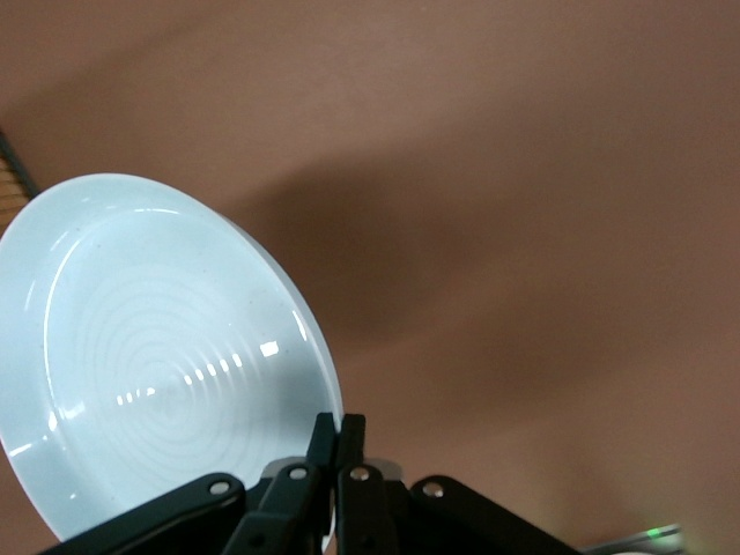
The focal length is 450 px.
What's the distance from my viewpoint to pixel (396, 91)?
Roughly 398 mm.
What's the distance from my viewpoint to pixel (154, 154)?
Roughly 427 mm.
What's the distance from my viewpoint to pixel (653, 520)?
Roughly 546 mm.
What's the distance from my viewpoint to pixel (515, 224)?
Roughly 433 mm.
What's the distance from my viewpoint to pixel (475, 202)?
Roughly 428 mm.
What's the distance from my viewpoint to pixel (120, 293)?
Roughly 187 mm.
